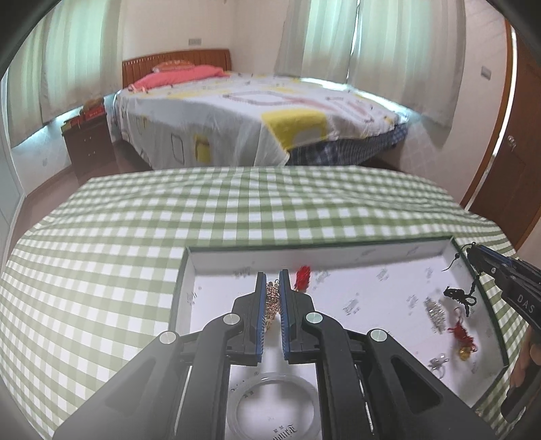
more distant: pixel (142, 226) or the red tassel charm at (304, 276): pixel (142, 226)
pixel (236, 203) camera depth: 27.5cm
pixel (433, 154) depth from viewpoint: 118.8cm
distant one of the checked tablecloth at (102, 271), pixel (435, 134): pixel (435, 134)
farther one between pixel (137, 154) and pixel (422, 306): pixel (137, 154)
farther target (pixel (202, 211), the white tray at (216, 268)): pixel (202, 211)
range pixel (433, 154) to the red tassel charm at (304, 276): 168.8cm
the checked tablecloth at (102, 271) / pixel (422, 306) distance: 36.2cm
